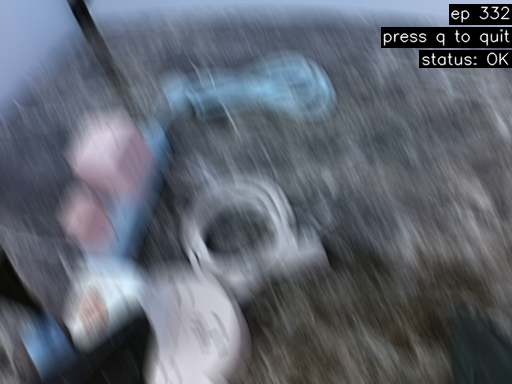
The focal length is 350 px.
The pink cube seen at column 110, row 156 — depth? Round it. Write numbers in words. twenty-nine centimetres
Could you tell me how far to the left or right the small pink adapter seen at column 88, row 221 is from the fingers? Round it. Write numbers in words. left by nineteen centimetres
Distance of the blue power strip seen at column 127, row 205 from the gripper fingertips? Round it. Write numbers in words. twenty-nine centimetres
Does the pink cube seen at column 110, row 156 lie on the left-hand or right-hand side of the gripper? left
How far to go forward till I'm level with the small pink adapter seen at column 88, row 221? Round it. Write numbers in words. sixteen centimetres
